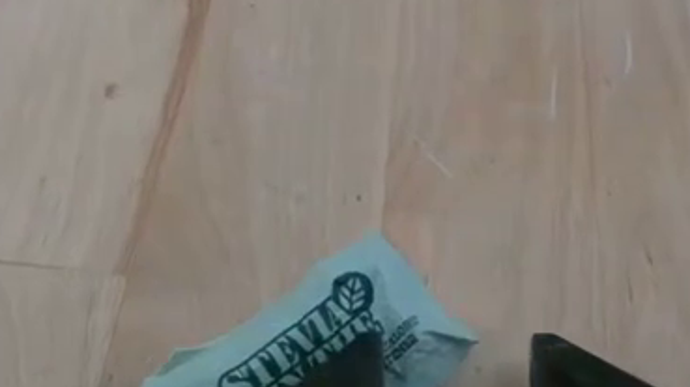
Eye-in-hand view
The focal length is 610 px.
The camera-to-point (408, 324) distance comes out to 4 inches.
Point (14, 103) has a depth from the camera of 5 inches.
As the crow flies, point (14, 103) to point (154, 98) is 1 inch.
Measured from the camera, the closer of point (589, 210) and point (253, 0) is point (589, 210).
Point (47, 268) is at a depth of 4 inches.
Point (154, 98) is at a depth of 5 inches.
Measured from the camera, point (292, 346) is 4 inches away.
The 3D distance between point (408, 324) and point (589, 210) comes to 2 inches.
